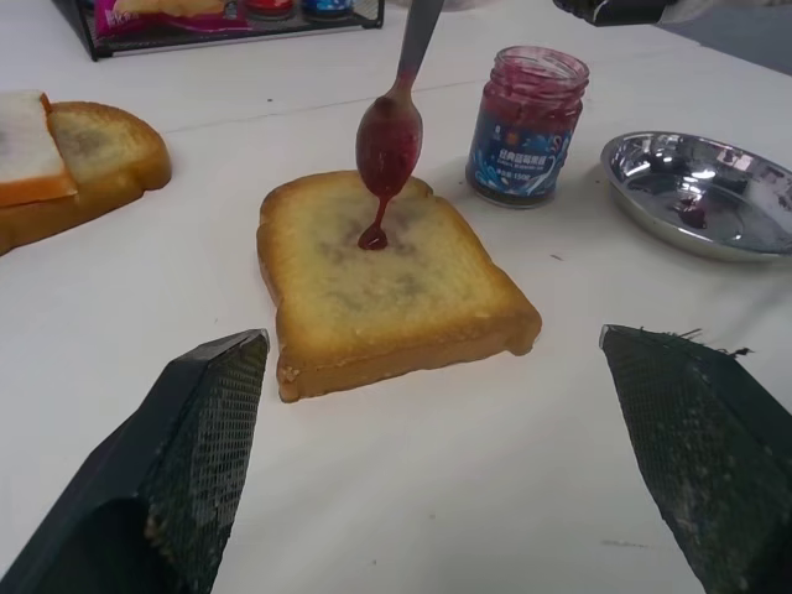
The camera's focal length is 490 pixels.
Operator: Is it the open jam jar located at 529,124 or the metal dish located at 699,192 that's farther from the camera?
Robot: metal dish
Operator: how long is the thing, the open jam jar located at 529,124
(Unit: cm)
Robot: 9.4
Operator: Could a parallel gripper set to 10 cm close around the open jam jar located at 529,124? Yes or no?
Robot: yes
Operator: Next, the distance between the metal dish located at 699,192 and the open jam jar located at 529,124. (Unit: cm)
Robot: 15.7
